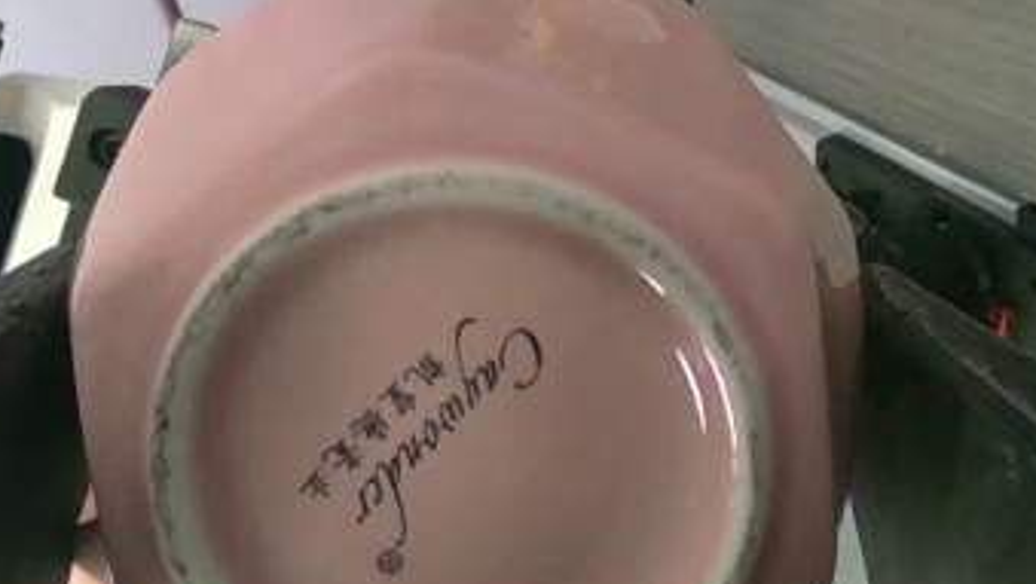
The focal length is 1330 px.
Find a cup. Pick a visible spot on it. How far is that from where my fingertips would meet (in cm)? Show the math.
Where the fingertips would meet: at (470, 269), depth ~ 14.9 cm
Cup: at (472, 304), depth ~ 10.2 cm
Forward = object depth - fingertip depth = 10.2 - 14.9 = -4.7 cm
Right of the fingertips ~ 0.1 cm
Down from the fingertips ~ -0.3 cm
Straight-line distance = sqrt(forward**2 + right**2 + down**2) = sqrt((-4.7)**2 + 0.1**2 + (-0.3)**2) = 4.7 cm
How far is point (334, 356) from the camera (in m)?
0.102
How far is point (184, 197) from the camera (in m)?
0.108
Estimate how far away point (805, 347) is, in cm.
10.7
